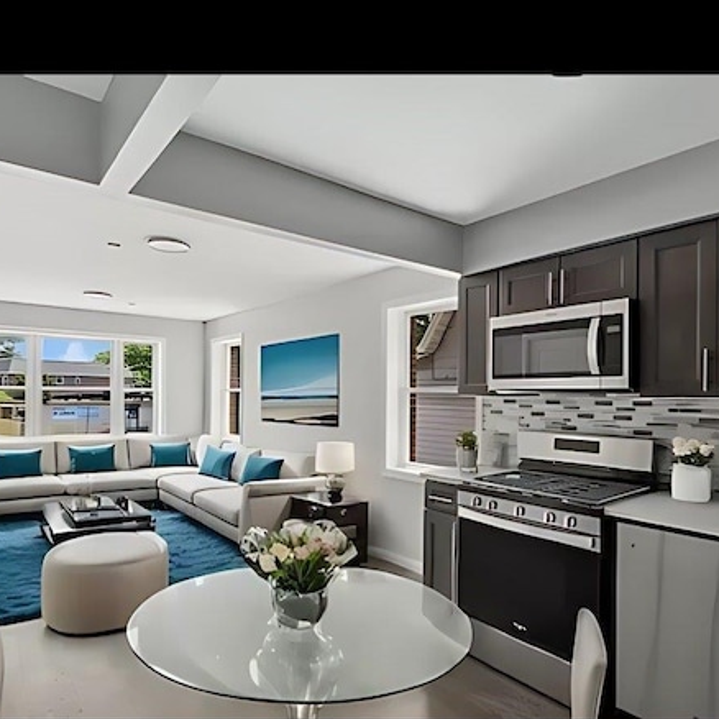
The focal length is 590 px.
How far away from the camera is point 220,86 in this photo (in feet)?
4.13

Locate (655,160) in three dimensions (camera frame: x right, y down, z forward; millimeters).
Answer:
(750, -505, 1497)

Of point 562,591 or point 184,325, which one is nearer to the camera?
point 562,591

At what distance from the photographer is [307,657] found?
1.27 meters

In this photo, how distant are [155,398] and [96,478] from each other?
5.17 ft

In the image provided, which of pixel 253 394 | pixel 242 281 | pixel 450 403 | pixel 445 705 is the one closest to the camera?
pixel 445 705

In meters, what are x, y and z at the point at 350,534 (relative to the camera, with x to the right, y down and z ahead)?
(-0.06, 1.14, 3.84)

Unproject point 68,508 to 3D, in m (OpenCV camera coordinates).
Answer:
(-2.13, 1.09, 4.25)

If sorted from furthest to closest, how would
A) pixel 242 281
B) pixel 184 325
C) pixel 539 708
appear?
pixel 184 325
pixel 242 281
pixel 539 708

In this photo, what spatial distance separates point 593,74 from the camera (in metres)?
0.94

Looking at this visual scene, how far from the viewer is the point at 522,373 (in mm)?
2407

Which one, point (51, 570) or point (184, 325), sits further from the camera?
point (184, 325)

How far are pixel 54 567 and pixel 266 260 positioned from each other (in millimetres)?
2143

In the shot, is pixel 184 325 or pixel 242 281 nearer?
pixel 242 281

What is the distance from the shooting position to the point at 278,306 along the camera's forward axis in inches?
211

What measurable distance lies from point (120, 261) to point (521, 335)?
8.57 ft

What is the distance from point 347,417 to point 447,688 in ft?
8.93

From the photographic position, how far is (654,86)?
1017 mm

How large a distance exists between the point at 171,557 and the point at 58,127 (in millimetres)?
2958

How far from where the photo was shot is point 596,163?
60.7 inches

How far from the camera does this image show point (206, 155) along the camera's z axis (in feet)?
5.38

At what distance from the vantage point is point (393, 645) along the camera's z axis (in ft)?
4.44

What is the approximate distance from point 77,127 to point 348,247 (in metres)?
0.87
